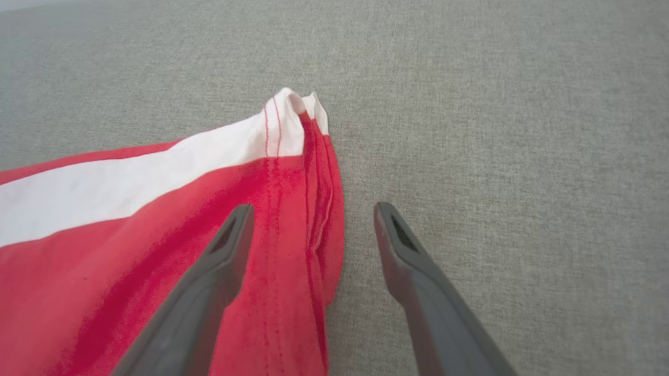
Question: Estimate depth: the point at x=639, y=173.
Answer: 5.3 inches

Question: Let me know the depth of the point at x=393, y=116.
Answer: 6.5 inches

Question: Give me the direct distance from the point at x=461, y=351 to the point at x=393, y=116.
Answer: 5.0 inches

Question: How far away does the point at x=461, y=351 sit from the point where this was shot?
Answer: 2.4 inches

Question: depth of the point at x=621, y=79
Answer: 6.2 inches

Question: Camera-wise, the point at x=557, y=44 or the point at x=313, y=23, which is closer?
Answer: the point at x=557, y=44

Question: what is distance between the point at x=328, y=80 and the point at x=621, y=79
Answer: 6.1 inches

